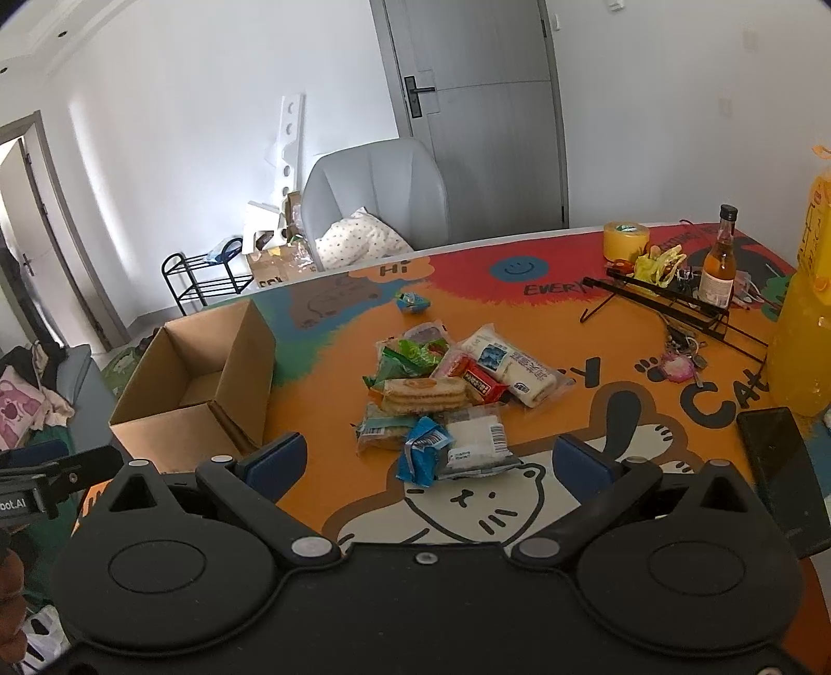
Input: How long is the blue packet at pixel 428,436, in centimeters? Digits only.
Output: 5.8
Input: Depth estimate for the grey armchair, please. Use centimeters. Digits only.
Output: 116.9
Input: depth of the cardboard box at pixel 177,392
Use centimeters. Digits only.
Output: 46.5
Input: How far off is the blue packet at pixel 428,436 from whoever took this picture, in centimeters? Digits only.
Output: 32.9
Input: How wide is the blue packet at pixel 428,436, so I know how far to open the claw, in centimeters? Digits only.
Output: 3.2
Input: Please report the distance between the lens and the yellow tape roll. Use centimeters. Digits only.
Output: 54.2
